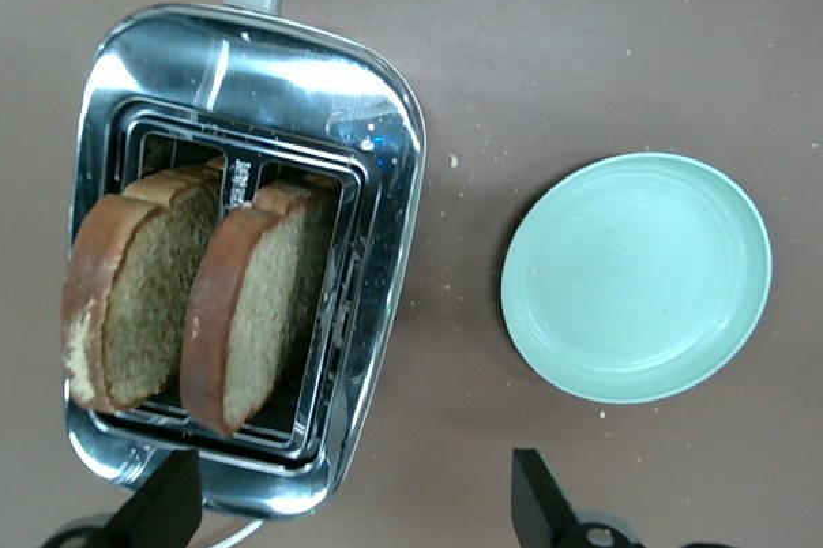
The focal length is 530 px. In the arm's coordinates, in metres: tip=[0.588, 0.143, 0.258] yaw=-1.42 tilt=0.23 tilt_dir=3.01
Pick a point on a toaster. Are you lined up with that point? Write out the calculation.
Toaster: pixel (237, 83)
Going straight down, the gripper lands at: (380, 336)
Offset right in the picture ~ -0.055 m
Offset up in the picture ~ 0.115 m
Picture right, in the arm's axes = (cos(yaw), sin(yaw)) = (cos(-1.42), sin(-1.42)) = (0.150, -0.989)
Picture up, in the arm's axes = (-sin(yaw), cos(yaw)) = (0.989, 0.150)
Move = offset right * picture right + offset up * picture up = -0.055 * (0.150, -0.989) + 0.115 * (0.989, 0.150) = (0.105, 0.072) m
Target = tip + move = (0.588, 0.143) + (0.105, 0.072) = (0.693, 0.215) m
Length of the move = sqrt(0.105**2 + 0.072**2) = 0.127 m
Lined up (within 0.02 m)? 0.127 >= 0.02, so no
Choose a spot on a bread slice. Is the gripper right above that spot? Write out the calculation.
Bread slice: pixel (139, 244)
Going straight down, the gripper lands at: (380, 336)
Offset right in the picture ~ -0.090 m
Offset up in the picture ~ 0.055 m
Picture right, in the arm's axes = (cos(yaw), sin(yaw)) = (cos(-1.42), sin(-1.42)) = (0.150, -0.989)
Picture up, in the arm's axes = (-sin(yaw), cos(yaw)) = (0.989, 0.150)
Move = offset right * picture right + offset up * picture up = -0.090 * (0.150, -0.989) + 0.055 * (0.989, 0.150) = (0.041, 0.097) m
Target = tip + move = (0.588, 0.143) + (0.041, 0.097) = (0.629, 0.240) m
Length of the move = sqrt(0.041**2 + 0.097**2) = 0.105 m
Lined up (within 0.02 m)? 0.105 >= 0.02, so no
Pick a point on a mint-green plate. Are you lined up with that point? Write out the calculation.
Mint-green plate: pixel (637, 274)
Going straight down, the gripper lands at: (380, 336)
Offset right in the picture ~ 0.187 m
Offset up in the picture ~ -0.030 m (as if seen from straight overhead; perspective puts the point's pixel above the landing spot)
Picture right, in the arm's axes = (cos(yaw), sin(yaw)) = (cos(-1.42), sin(-1.42)) = (0.150, -0.989)
Picture up, in the arm's axes = (-sin(yaw), cos(yaw)) = (0.989, 0.150)
Move = offset right * picture right + offset up * picture up = 0.187 * (0.150, -0.989) + (-0.030) * (0.989, 0.150) = (-0.002, -0.189) m
Target = tip + move = (0.588, 0.143) + (-0.002, -0.189) = (0.586, -0.046) m
Length of the move = sqrt((-0.002)**2 + (-0.189)**2) = 0.189 m
Lined up (within 0.02 m)? 0.189 >= 0.02, so no
